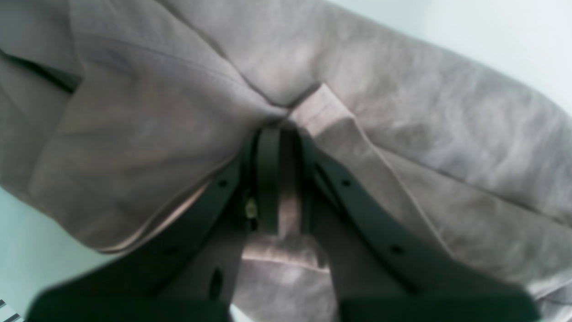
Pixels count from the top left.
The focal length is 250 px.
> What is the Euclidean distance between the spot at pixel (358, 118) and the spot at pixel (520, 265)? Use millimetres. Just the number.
107
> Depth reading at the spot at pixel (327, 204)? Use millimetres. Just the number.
82
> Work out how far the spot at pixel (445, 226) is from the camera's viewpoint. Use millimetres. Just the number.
123
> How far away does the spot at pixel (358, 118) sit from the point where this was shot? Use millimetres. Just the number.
121
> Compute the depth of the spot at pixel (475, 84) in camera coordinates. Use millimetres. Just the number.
121
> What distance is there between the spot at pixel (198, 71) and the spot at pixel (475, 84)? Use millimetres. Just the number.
132
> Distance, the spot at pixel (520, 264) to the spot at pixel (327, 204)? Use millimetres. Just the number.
114
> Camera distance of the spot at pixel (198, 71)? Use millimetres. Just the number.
115
